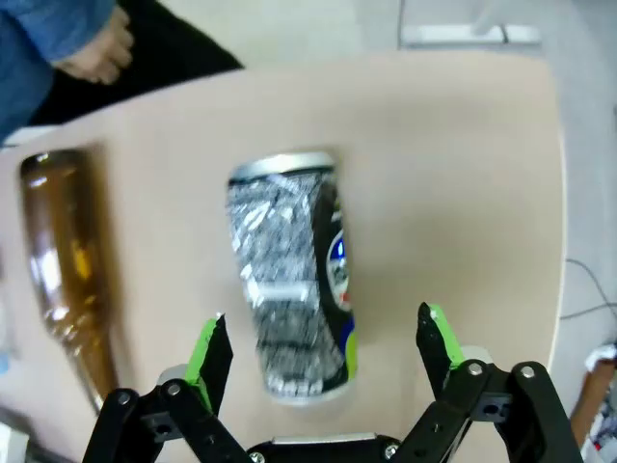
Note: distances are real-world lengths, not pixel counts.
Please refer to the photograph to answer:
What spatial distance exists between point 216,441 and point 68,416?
30.9 cm

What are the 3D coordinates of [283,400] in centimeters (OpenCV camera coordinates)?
(-1.2, 7.9, 15.9)

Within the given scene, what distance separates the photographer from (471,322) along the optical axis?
19.0 cm

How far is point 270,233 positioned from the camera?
0.498 feet

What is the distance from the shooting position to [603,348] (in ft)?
3.10

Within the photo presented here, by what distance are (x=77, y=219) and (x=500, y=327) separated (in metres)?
0.27

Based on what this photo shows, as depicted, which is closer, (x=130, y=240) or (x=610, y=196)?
(x=130, y=240)

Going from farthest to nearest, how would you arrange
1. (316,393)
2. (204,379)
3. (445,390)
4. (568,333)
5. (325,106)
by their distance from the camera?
(568,333)
(325,106)
(316,393)
(204,379)
(445,390)

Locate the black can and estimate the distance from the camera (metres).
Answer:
(290,284), 0.154 metres

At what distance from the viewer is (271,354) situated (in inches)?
6.31

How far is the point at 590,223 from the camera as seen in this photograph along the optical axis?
892mm

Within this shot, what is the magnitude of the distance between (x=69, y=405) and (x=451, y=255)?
13.84 inches

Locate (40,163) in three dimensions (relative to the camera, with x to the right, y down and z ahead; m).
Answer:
(-0.162, -0.045, 0.164)

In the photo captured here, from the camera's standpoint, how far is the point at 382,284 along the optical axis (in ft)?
0.64

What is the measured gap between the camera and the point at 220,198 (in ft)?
0.65

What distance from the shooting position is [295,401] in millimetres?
158

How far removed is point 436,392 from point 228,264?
5.38 inches

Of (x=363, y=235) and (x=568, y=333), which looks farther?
(x=568, y=333)
